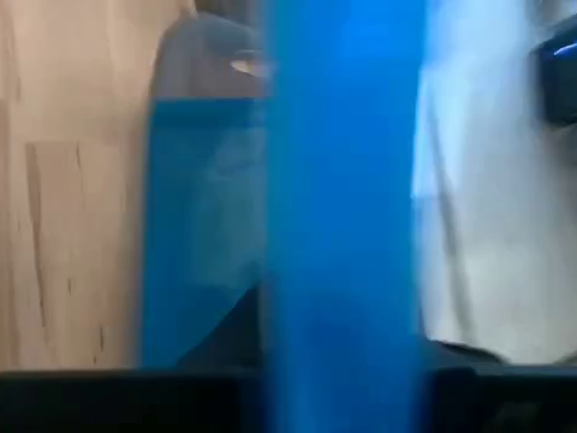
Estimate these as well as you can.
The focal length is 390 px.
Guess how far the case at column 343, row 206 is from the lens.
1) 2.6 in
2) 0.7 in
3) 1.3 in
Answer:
1)
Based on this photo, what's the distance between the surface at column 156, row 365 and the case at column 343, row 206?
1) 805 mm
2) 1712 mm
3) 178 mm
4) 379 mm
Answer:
3)
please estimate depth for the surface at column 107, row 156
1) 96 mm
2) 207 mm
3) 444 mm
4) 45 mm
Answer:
2)
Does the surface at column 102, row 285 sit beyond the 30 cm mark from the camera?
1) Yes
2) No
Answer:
2)
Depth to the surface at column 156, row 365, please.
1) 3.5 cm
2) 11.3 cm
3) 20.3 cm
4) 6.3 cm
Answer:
3)
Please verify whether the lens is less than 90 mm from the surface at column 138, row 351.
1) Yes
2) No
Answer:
2)
